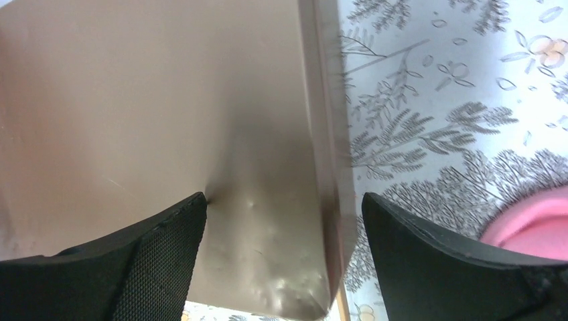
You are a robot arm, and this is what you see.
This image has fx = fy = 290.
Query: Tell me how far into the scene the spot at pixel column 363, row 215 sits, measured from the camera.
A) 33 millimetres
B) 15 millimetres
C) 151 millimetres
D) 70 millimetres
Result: C) 151 millimetres
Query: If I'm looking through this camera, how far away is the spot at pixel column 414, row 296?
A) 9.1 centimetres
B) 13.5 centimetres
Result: A) 9.1 centimetres
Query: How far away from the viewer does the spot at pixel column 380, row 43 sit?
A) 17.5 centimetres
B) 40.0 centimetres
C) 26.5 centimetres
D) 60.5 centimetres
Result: A) 17.5 centimetres
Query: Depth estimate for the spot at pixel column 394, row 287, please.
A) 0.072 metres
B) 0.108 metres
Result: B) 0.108 metres
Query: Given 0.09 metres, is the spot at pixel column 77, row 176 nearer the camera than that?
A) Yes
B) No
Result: B) No
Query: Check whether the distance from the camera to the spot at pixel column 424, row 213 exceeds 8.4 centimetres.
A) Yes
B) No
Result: A) Yes
